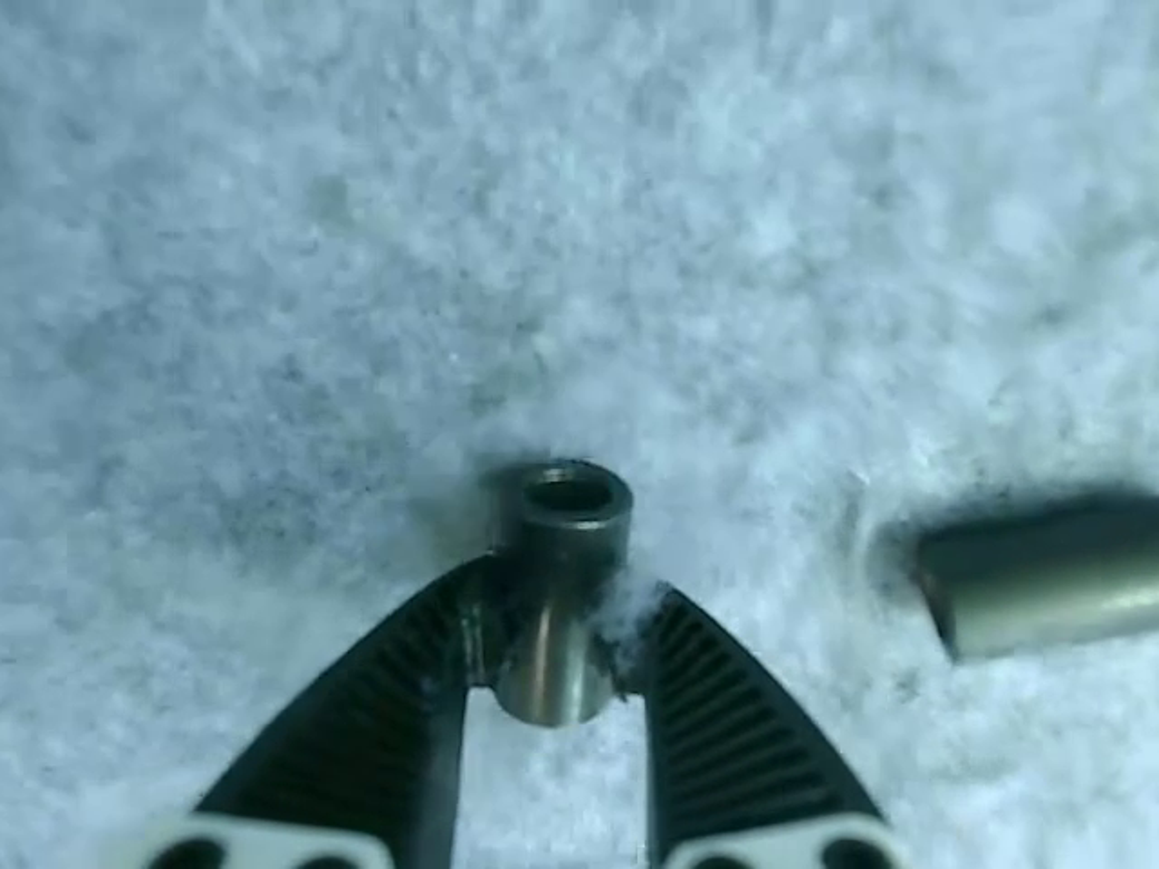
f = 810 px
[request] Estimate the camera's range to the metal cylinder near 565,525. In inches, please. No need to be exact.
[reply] approx. 4 inches
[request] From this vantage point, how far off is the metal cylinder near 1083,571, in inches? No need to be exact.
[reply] approx. 4 inches
